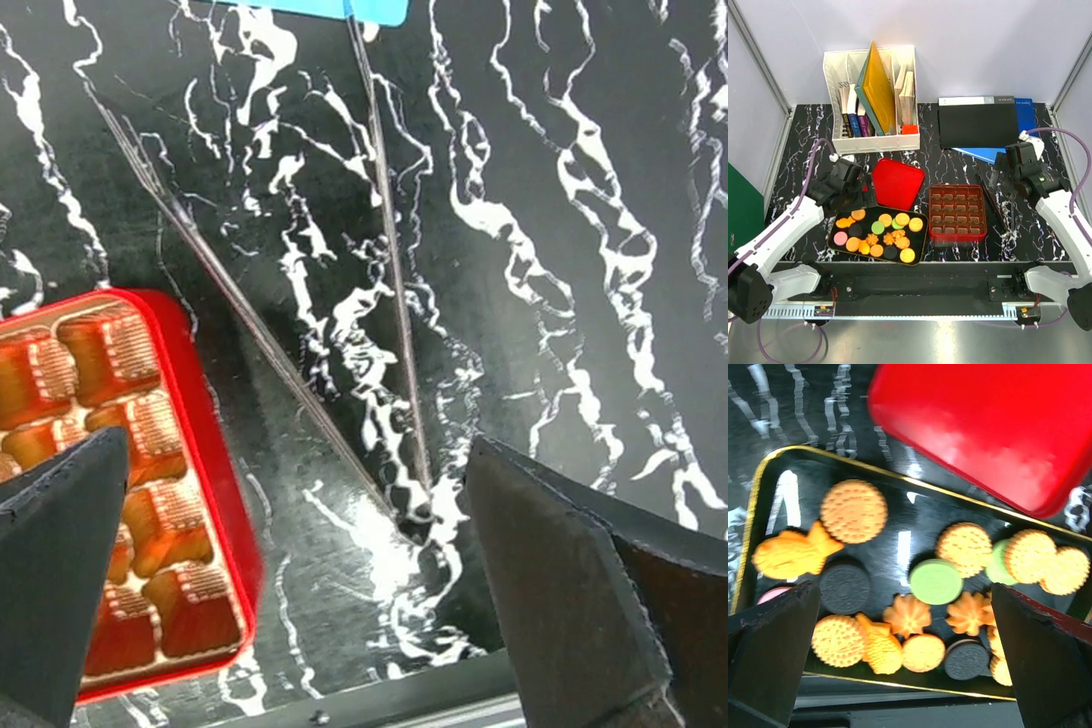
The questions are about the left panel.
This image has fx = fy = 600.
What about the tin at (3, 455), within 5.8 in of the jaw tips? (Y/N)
N
